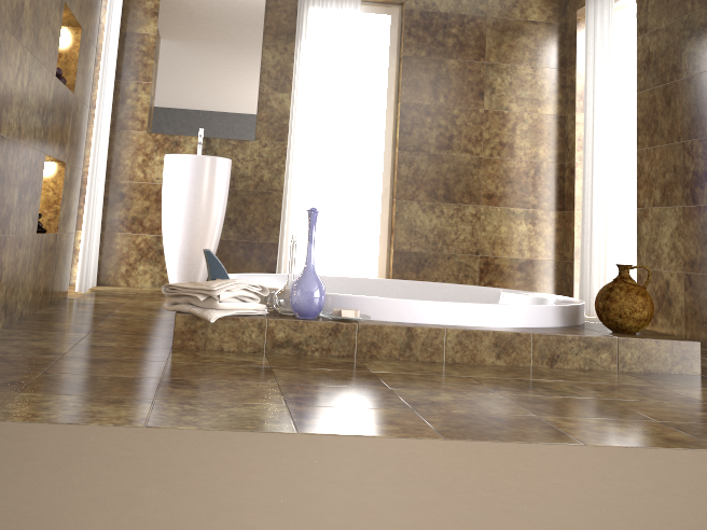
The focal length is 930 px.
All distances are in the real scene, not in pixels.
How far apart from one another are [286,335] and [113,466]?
1.74 metres

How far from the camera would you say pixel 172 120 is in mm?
6568

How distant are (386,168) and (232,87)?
50.6 inches

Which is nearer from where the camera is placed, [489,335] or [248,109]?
[489,335]

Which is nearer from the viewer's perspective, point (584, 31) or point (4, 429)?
point (4, 429)

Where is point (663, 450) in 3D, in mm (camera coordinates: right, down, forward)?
(710, 410, 2312)

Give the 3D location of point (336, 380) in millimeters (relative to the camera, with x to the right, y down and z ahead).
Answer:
(-52, 340, 3001)

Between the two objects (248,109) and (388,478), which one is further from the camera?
(248,109)

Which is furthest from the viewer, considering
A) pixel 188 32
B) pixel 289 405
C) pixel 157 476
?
pixel 188 32

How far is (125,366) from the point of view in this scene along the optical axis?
2.98m

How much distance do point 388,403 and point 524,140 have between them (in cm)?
463

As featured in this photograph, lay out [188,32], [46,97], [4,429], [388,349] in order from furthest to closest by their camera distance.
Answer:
[188,32]
[46,97]
[388,349]
[4,429]

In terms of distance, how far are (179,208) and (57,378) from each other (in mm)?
3597

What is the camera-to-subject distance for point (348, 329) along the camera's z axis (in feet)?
11.7

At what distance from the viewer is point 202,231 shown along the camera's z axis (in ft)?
20.5

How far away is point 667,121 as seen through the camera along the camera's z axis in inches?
213

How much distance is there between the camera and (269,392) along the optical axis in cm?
271

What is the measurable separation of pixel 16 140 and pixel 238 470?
2173mm

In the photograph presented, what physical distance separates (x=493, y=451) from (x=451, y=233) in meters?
4.80

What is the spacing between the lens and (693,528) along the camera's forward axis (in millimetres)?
1695

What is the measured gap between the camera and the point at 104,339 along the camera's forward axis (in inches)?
142

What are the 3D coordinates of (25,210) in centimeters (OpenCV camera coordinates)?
(-136, -22, 388)

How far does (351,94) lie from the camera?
22.0 feet
